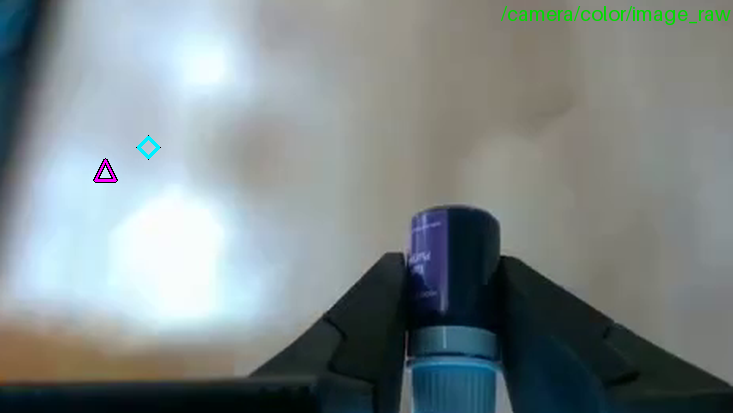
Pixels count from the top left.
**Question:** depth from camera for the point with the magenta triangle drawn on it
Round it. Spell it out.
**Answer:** Thirty centimetres

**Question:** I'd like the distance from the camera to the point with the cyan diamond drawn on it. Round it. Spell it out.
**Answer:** Twenty-eight centimetres

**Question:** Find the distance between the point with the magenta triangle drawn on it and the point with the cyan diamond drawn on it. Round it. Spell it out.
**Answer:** Four centimetres

